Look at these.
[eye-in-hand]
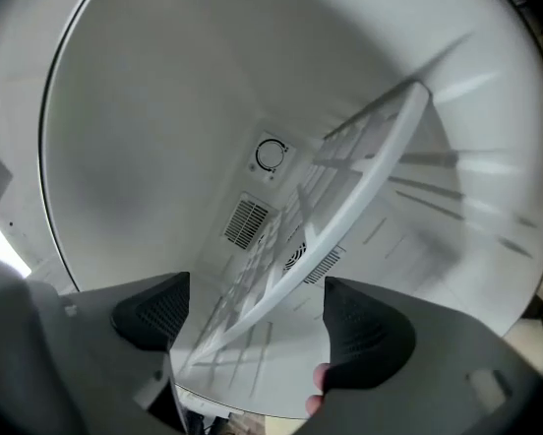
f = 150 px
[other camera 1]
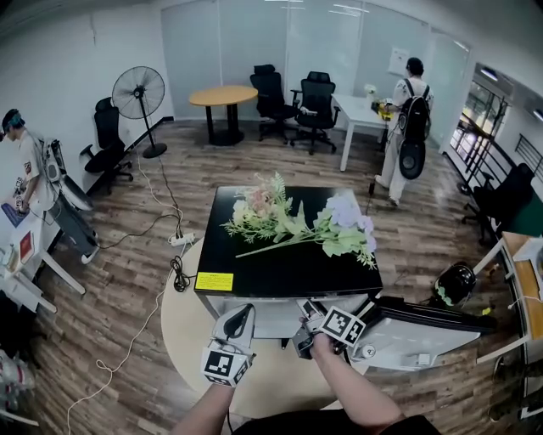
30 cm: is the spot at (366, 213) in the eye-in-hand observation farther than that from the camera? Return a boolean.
False
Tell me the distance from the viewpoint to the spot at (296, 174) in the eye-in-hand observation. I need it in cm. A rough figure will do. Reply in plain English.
Along the camera's viewing axis, the spot at (296, 174) in the eye-in-hand observation is 21 cm out.
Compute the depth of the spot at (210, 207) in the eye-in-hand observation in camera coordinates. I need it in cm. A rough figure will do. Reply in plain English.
In camera coordinates, the spot at (210, 207) in the eye-in-hand observation has a depth of 25 cm.
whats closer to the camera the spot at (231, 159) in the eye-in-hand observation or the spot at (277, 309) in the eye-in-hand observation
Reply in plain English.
Out of the spot at (231, 159) in the eye-in-hand observation and the spot at (277, 309) in the eye-in-hand observation, closest to the camera is the spot at (231, 159) in the eye-in-hand observation.
